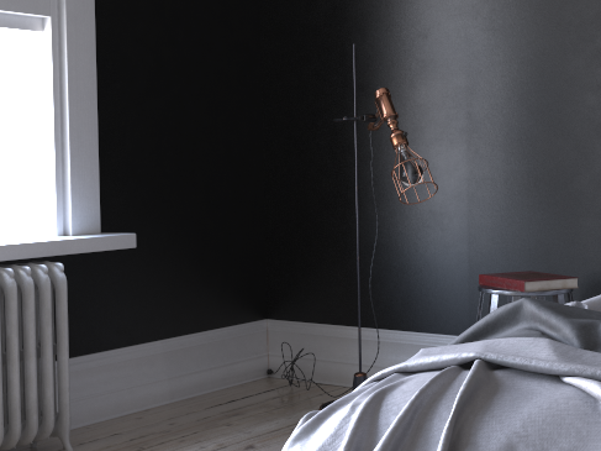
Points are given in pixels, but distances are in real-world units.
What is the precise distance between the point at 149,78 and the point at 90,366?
1.47 metres

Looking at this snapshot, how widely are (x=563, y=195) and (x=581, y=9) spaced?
0.88 m

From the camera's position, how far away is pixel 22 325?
451 cm

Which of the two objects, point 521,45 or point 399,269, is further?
point 399,269

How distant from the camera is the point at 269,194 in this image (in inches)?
247

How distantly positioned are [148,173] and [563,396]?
132 inches

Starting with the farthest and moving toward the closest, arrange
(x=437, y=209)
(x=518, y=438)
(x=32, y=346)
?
(x=437, y=209) > (x=32, y=346) > (x=518, y=438)

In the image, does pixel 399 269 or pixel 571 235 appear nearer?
pixel 571 235

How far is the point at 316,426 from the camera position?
290 cm

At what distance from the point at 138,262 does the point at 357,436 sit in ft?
9.91

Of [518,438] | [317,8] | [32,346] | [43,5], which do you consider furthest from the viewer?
[317,8]

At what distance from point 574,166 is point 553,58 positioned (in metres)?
0.52

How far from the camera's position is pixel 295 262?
620cm

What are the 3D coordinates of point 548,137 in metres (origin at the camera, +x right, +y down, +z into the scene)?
(1.19, -0.42, 5.24)

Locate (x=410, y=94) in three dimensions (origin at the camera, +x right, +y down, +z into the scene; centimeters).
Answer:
(57, -68, 568)

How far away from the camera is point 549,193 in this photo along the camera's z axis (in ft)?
17.2

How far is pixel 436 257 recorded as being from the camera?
565 centimetres

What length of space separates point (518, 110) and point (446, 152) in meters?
0.45

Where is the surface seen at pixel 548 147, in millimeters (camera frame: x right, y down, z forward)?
(1190, -373, 5241)

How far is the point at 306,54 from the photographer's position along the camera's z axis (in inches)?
239

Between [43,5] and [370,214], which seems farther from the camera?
[370,214]

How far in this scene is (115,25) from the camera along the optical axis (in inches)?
211

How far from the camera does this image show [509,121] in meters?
5.36
